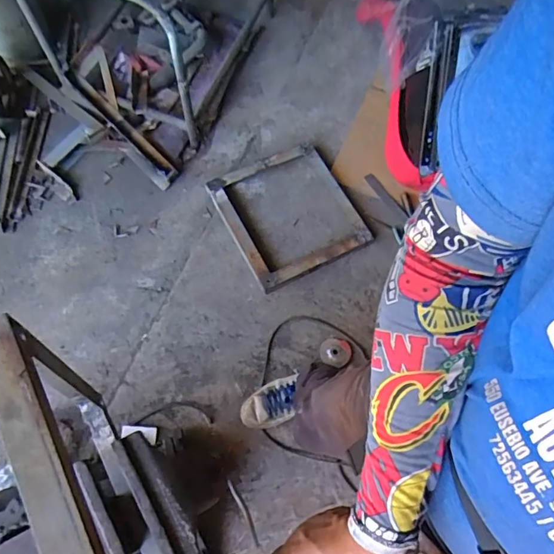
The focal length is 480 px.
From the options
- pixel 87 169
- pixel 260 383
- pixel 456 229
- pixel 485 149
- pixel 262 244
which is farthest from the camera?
pixel 87 169

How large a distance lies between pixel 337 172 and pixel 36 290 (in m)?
1.00

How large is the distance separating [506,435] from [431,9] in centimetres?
129.5

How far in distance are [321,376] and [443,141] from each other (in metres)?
0.64

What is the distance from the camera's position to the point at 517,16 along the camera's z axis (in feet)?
0.76

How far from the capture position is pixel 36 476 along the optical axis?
1.338ft

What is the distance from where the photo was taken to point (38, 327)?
141.5 centimetres

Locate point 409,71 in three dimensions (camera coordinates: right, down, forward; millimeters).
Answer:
(356, -545, 1311)

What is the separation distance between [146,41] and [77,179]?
518 mm

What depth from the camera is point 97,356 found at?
134.6 centimetres

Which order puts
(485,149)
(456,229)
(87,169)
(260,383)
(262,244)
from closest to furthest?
(485,149) < (456,229) < (260,383) < (262,244) < (87,169)

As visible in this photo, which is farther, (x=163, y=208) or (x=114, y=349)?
(x=163, y=208)

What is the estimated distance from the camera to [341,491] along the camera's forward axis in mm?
1171

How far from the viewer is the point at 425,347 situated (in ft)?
1.03

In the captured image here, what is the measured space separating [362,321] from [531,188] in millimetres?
1124

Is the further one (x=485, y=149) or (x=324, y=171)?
(x=324, y=171)

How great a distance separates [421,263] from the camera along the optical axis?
1.025ft

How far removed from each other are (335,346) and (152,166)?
819 mm

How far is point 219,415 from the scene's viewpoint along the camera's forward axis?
125.7 centimetres

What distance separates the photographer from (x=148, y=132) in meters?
1.64

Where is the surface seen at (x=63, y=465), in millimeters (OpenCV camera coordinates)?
(-191, 169, 422)

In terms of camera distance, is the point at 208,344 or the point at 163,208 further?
the point at 163,208

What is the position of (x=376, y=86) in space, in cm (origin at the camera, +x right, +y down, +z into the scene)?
(32.3, -60.5, 157.5)
